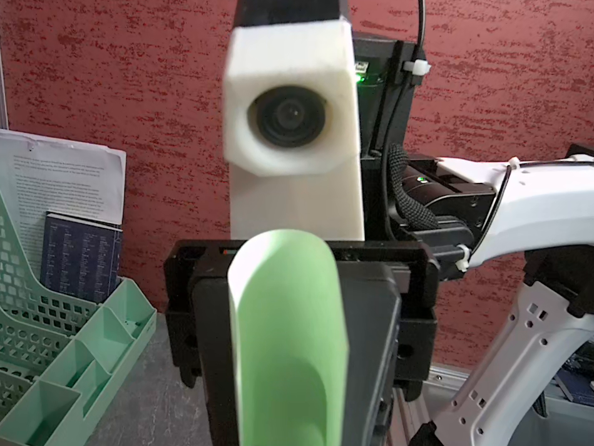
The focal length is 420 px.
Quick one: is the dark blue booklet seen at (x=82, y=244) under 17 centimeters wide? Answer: yes
